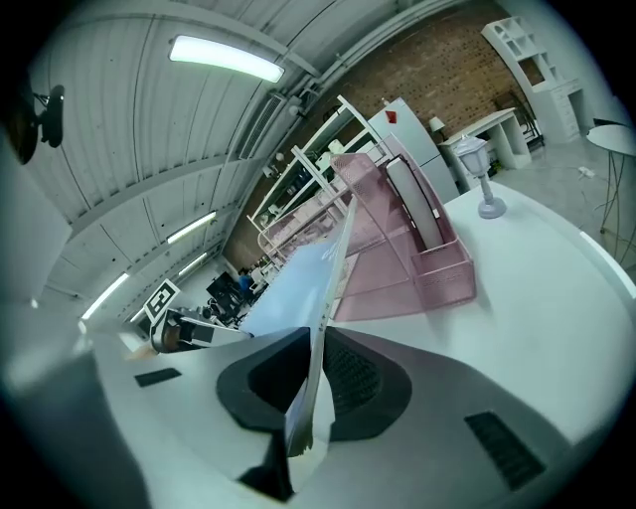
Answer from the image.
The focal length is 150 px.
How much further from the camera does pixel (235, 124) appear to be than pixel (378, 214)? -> around 5 ft
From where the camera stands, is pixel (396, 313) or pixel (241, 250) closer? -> pixel (396, 313)
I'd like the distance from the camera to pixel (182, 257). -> around 13 ft
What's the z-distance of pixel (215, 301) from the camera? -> around 14 ft
